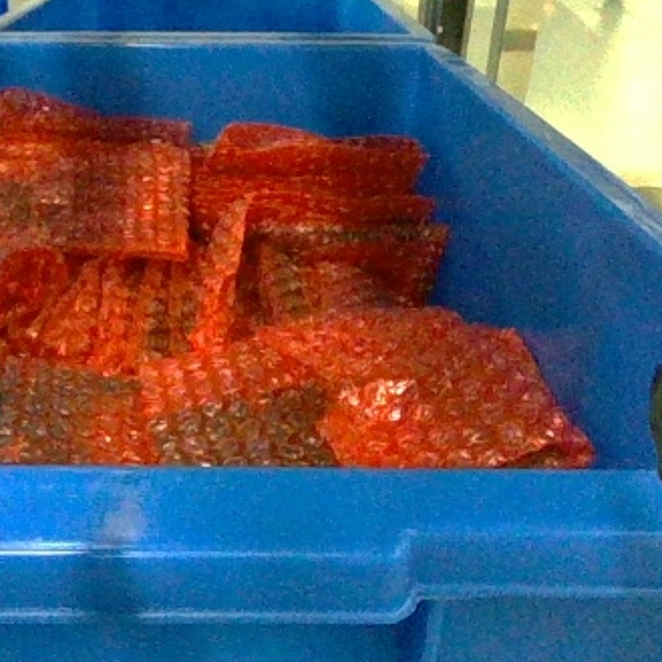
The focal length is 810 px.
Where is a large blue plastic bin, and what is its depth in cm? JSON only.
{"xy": [107, 3], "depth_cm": 98.0}
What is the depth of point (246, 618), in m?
0.15
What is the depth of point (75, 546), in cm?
14.7
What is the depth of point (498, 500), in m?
0.15
